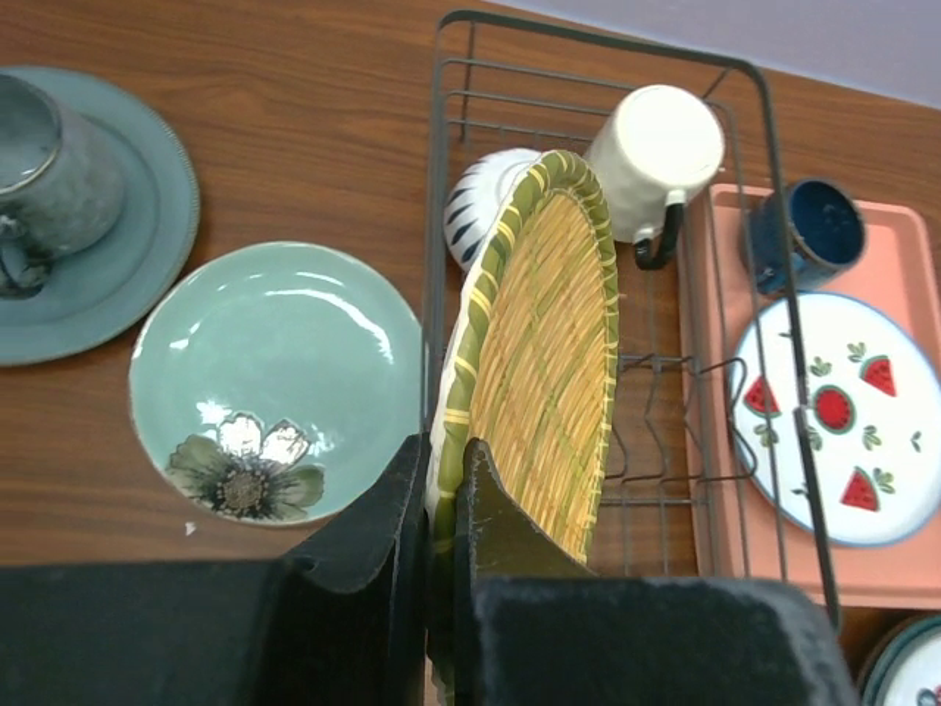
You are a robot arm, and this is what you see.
Sliding the cream mug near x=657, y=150 over to the plate near x=275, y=364 would move it in the image in this vertical direction: down.
If the robot picked up the cream mug, it would carry it to the plate near x=275, y=364 by moving it to the left in the frame.
